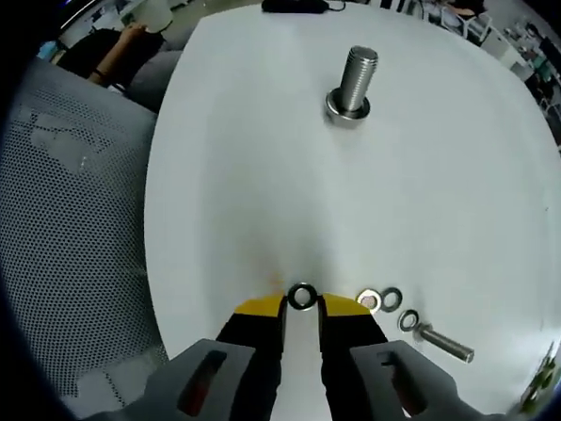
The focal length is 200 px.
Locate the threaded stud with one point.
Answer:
[357,75]

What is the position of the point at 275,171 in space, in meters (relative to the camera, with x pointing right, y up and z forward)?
(-0.004, 0.028, 0.140)

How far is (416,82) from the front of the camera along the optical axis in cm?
15.3

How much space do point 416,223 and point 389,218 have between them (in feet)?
0.081

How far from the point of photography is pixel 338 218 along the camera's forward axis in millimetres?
130

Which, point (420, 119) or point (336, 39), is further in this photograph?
point (336, 39)

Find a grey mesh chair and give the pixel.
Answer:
[63,200]

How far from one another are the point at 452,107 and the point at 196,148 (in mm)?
280

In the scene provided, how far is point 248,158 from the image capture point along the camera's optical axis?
0.144 metres

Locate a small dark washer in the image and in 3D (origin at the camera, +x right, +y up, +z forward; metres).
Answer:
(302, 297), at (0.014, -0.057, 0.121)

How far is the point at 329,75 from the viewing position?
0.520 ft

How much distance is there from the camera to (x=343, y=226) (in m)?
0.129

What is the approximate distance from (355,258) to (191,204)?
0.124m

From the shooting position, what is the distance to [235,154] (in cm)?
14.6

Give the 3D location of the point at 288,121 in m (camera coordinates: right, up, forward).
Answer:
(0.006, 0.071, 0.149)

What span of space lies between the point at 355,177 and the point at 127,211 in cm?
19.6

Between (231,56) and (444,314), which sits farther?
(231,56)

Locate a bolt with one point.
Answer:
(443,343)

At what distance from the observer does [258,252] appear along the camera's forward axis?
129mm

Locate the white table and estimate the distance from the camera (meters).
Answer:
(261,153), 0.145 meters

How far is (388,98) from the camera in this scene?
14.9 centimetres

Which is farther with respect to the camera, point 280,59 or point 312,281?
point 280,59
